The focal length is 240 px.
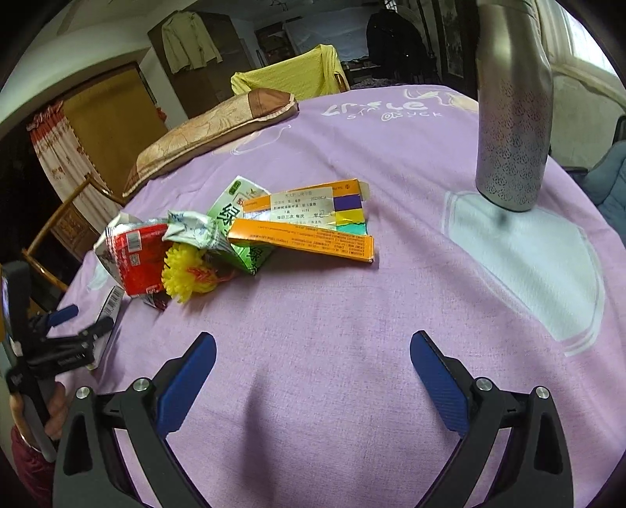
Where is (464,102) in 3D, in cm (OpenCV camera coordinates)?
(31.5, -34.6, 34.2)

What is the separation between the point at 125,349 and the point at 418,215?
0.999 feet

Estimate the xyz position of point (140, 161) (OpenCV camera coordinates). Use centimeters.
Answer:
(-53.8, -32.6, 54.9)

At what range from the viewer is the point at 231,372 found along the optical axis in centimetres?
14.3

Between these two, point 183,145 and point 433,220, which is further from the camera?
point 183,145

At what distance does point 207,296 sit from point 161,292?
6.2 cm

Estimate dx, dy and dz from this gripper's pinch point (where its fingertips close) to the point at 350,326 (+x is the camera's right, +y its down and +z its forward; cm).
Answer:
(2.1, -0.1, 1.3)

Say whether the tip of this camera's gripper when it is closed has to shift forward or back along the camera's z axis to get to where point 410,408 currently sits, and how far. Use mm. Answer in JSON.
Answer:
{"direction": "back", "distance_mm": 29}

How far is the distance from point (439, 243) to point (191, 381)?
166mm

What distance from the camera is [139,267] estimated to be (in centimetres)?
18.2

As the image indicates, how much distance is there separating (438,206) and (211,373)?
21.5 cm

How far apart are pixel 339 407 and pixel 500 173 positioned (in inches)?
8.34

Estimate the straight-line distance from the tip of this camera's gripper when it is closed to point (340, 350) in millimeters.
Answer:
19

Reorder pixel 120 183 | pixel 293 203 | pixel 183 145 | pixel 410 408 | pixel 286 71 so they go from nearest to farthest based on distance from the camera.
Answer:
pixel 410 408
pixel 293 203
pixel 183 145
pixel 286 71
pixel 120 183

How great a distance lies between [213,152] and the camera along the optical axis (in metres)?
0.537

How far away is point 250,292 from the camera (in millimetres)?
183

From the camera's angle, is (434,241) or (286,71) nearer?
(434,241)

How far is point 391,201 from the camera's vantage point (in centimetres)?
19.2

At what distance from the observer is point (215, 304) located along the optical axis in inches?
7.34

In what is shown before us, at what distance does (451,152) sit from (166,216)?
0.435 meters

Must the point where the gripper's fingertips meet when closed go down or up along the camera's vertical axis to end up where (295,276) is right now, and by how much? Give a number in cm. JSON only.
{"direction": "up", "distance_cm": 3.0}

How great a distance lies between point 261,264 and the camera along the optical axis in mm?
200

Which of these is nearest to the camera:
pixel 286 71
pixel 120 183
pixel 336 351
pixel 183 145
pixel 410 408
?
pixel 410 408

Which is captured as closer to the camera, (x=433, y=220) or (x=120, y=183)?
(x=433, y=220)

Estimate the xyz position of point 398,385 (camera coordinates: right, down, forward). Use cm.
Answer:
(4.4, 6.2, 11.0)

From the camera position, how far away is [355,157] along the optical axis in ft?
0.886

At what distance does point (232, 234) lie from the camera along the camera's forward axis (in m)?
0.163
